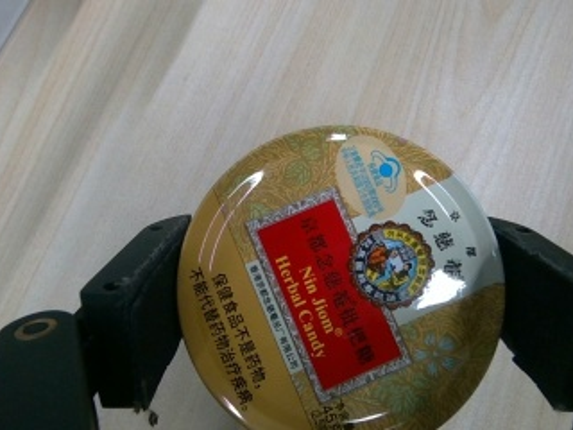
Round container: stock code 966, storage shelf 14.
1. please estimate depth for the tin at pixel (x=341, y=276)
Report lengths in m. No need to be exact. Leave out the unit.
0.08
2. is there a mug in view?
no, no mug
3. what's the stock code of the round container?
966
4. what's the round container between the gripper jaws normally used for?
holding herbal candy
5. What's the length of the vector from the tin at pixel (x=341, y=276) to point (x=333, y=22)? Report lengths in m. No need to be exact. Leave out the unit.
0.12
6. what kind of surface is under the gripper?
It's a pale surface with a wood-grain look.
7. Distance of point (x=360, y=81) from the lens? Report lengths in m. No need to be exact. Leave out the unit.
0.15
